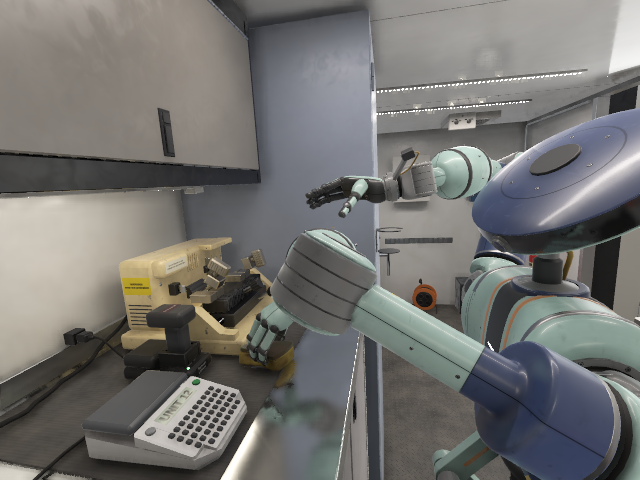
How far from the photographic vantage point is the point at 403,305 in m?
0.320

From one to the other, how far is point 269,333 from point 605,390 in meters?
0.461

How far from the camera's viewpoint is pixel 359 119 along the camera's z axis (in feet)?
2.962

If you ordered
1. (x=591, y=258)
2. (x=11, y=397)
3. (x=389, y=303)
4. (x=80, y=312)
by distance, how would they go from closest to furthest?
(x=389, y=303)
(x=11, y=397)
(x=80, y=312)
(x=591, y=258)

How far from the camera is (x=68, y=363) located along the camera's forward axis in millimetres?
668

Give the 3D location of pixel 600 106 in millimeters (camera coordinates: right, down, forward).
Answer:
(1787, -850, 2041)

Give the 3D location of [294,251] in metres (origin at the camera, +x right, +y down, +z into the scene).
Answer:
(-0.026, 0.012, 0.330)

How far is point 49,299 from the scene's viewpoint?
642mm

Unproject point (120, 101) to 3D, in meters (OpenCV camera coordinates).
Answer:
(-0.275, -0.191, 0.442)

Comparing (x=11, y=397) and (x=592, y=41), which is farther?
(x=592, y=41)

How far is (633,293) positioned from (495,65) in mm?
2004

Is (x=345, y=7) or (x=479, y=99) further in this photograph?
(x=479, y=99)

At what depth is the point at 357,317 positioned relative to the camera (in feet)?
1.043

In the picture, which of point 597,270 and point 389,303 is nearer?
point 389,303

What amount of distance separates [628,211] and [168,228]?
1036 millimetres

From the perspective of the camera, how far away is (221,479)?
39.8cm

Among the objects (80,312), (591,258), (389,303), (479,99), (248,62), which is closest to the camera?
(389,303)

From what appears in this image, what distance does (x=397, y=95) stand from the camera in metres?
1.835

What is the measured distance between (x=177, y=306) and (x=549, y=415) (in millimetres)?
582

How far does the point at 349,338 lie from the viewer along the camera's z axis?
2.410 ft

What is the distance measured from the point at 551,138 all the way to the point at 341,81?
1.830 feet

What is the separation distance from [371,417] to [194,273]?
74.7cm

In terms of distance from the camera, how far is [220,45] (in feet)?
2.354
